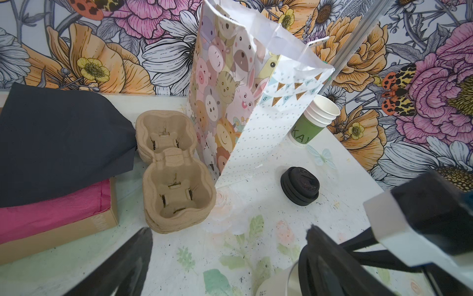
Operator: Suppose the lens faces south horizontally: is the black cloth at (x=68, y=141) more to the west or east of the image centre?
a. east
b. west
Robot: a
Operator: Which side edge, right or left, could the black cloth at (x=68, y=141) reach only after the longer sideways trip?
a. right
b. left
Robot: a
